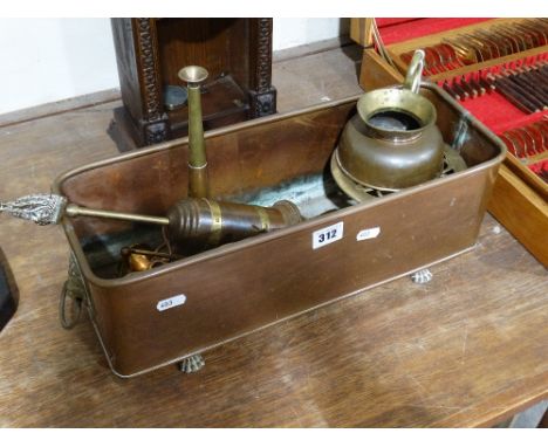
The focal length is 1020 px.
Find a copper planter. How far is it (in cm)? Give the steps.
Location: (272, 256)
Endpoints: (86, 277), (497, 169)
Size in pixels = √((497 − 86)² + (277 − 169)²) = 425 px
Actual size ≈ 47.4 cm
Distance = focal length × actual size ÷ size in pixels = 1020 × 47.4 ÷ 425 = 113.8 cm
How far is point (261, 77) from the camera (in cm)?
135.3
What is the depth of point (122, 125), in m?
1.383
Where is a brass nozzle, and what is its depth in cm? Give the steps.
Location: (196, 132)
Endpoints: (192, 66), (199, 197)
Size in pixels = √((199 − 192)² + (197 − 66)²) = 131 px
Actual size ≈ 14.4 cm
Distance = focal length × actual size ÷ size in pixels = 1020 × 14.4 ÷ 131 = 112.1 cm
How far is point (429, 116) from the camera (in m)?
1.185
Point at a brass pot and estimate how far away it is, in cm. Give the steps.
Location: (390, 139)
Endpoints: (343, 190), (425, 98)
Size in pixels = √((425 − 343)² + (190 − 98)²) = 123 px
Actual size ≈ 14.2 cm
Distance = focal length × actual size ÷ size in pixels = 1020 × 14.2 ÷ 123 = 117.8 cm
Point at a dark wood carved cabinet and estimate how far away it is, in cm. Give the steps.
Location: (187, 48)
Endpoints: (121, 87), (271, 57)
Size in pixels = √((271 − 121)² + (87 − 57)²) = 153 px
Actual size ≈ 20.4 cm
Distance = focal length × actual size ÷ size in pixels = 1020 × 20.4 ÷ 153 = 136.0 cm
